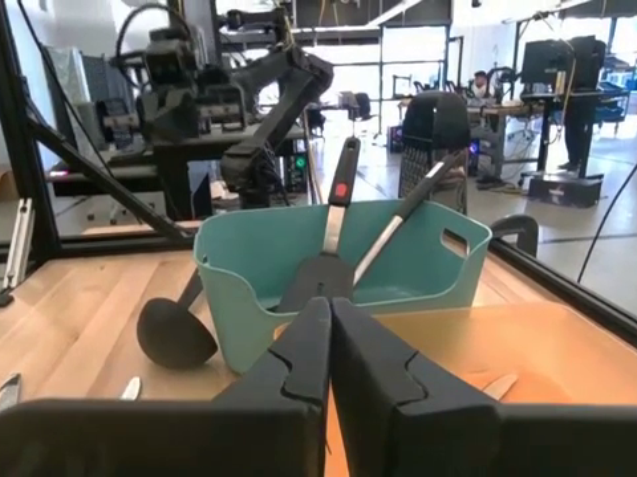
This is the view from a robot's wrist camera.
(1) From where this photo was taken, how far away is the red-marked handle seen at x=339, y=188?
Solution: 53.0 centimeters
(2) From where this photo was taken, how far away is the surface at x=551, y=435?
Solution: 3.6 centimeters
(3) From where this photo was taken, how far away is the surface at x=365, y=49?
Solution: 489.4 centimeters
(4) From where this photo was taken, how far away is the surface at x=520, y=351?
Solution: 39.9 centimeters
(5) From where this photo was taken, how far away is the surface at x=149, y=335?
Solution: 38.8 centimeters
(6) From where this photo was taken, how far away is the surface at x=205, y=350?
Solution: 39.7 centimeters
